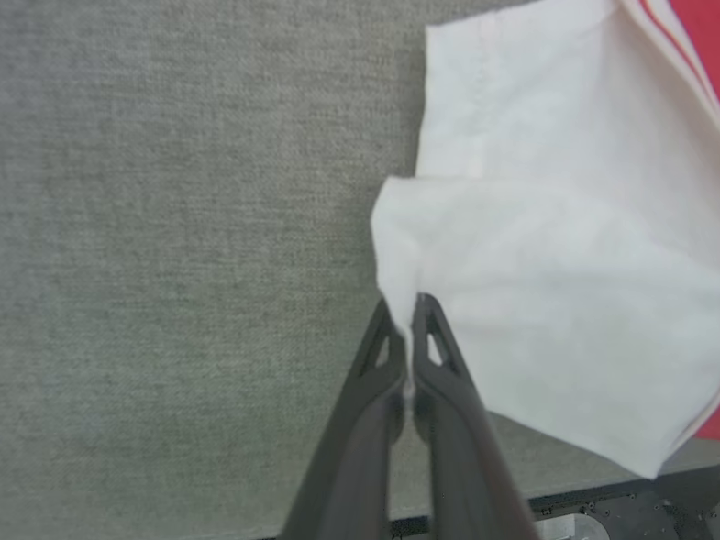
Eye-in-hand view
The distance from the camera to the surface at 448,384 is 76 mm.
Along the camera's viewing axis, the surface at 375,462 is 66 mm out.
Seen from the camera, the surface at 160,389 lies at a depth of 118 mm.
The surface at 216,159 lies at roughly 108 mm from the camera.
